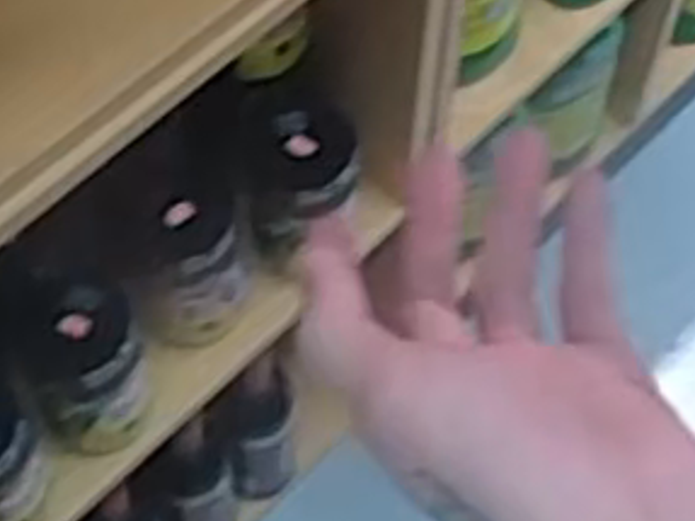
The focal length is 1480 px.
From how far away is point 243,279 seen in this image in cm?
91.0

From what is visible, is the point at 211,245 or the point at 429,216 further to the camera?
the point at 211,245

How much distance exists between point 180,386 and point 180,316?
56 mm

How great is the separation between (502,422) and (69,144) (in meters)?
0.335

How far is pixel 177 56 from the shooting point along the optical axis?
641 mm

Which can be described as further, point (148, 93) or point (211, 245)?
point (211, 245)

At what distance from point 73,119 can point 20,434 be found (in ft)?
0.796

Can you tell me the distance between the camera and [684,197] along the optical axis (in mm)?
1444

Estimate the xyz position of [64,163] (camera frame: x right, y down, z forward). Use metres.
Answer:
(-0.119, -0.041, 0.623)

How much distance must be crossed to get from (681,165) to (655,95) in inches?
3.77

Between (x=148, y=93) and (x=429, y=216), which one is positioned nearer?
(x=429, y=216)

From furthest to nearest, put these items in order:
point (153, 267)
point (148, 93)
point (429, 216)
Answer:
point (153, 267) > point (148, 93) > point (429, 216)

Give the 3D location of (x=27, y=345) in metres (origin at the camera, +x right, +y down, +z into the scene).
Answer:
(-0.176, 0.046, 0.825)

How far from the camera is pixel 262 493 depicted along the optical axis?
1.274m

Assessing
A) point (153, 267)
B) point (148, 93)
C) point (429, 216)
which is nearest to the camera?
point (429, 216)

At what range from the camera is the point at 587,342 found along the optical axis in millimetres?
416

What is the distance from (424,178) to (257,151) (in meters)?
0.433

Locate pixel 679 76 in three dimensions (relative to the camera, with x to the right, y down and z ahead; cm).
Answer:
(32.1, -17.8, 141.4)

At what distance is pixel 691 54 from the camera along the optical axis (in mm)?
1404

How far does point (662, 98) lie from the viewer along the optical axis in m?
1.415

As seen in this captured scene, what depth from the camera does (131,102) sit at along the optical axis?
2.087 ft

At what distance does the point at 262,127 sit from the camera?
0.891m

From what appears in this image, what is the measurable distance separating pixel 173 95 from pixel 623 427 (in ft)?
1.089
